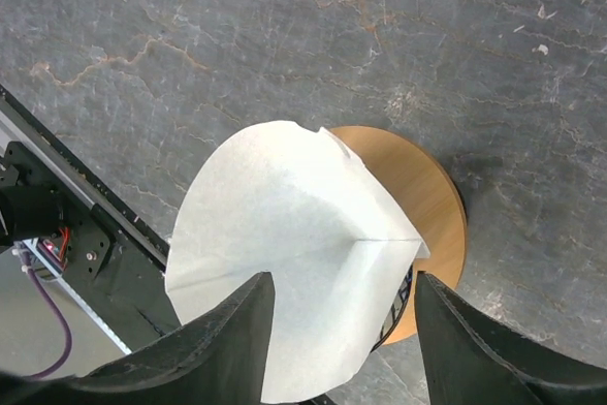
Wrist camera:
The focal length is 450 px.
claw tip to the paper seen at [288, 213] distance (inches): 1.4
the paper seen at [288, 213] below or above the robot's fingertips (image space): above
